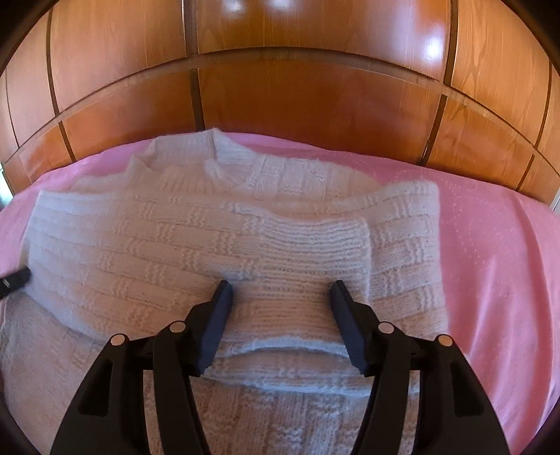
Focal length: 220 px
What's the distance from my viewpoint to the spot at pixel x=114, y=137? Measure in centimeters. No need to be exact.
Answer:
33 centimeters
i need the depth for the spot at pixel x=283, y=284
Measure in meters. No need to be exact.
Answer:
0.13 meters
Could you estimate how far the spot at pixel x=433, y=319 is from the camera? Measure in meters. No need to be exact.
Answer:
0.10 meters
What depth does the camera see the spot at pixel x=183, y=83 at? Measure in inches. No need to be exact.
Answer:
10 inches
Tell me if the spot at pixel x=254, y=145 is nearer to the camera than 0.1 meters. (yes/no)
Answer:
No
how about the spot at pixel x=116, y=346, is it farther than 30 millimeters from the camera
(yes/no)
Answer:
Yes
